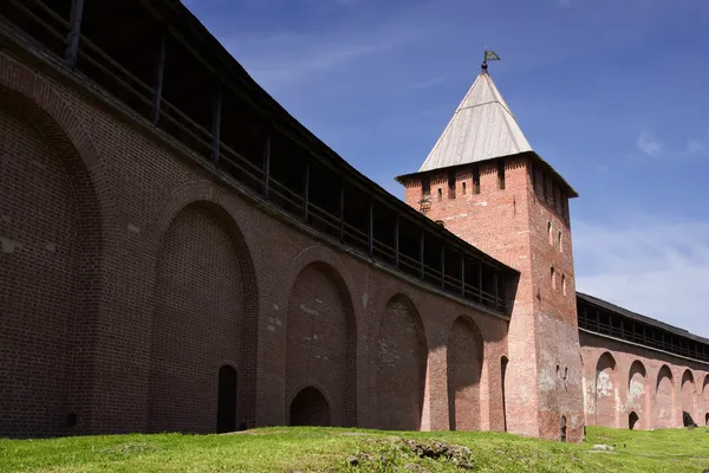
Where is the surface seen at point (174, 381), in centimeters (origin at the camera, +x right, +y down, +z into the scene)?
(-264, 212, 1079)

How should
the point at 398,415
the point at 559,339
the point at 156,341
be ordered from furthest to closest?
the point at 559,339, the point at 398,415, the point at 156,341

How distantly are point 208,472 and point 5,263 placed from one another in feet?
13.0

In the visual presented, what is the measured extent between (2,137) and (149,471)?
463 centimetres

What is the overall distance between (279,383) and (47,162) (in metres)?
5.93

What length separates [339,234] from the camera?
17188 mm

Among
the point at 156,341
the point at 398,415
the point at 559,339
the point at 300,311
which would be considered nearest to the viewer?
the point at 156,341

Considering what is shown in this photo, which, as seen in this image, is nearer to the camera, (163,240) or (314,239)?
(163,240)

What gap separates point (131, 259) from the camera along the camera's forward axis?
31.6 feet

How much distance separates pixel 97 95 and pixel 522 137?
2006cm

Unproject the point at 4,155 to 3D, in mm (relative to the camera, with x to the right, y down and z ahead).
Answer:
(-3956, -914, 8312)

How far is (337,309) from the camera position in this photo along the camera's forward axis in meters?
15.9

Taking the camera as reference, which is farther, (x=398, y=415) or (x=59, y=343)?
(x=398, y=415)

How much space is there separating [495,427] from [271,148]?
12345mm

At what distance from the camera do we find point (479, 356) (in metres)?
22.9

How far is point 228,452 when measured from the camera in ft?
22.1

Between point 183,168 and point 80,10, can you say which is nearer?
point 80,10

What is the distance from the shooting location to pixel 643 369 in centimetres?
3550

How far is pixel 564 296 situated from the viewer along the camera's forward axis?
1088 inches

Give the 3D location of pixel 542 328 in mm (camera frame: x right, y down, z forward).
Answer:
(6373, 3096, 24891)

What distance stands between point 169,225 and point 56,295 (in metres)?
2.28

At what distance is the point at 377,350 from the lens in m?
17.1

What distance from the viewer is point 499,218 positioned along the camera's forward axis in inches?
1002
